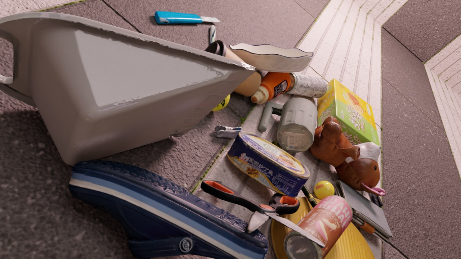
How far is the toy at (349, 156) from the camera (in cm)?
75.6
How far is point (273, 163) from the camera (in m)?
0.568
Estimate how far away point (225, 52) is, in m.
0.672
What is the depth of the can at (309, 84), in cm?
91.7
